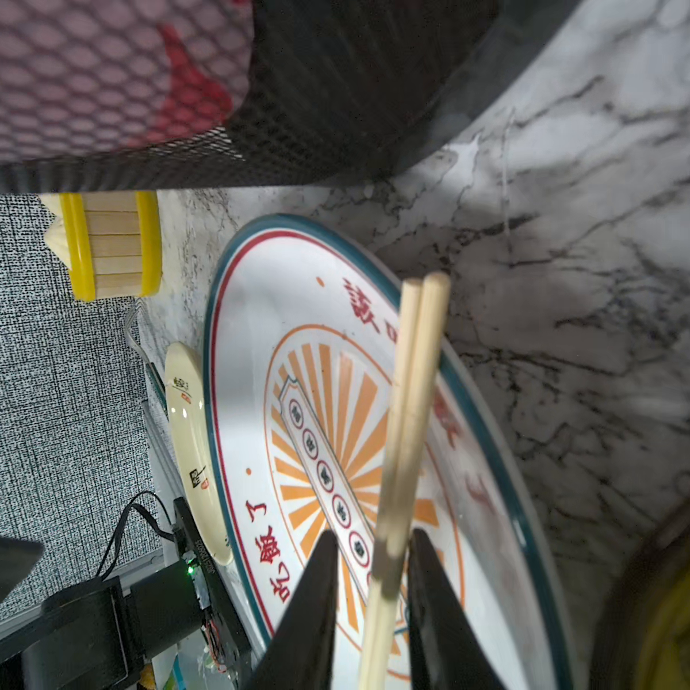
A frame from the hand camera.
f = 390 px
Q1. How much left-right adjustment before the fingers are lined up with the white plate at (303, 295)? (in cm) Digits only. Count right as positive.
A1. -2.6

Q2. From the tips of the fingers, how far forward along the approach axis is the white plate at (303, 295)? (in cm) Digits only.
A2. 6.7

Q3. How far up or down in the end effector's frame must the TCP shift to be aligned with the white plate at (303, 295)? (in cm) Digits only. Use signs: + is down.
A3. -3.8

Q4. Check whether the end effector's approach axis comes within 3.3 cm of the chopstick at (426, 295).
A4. No

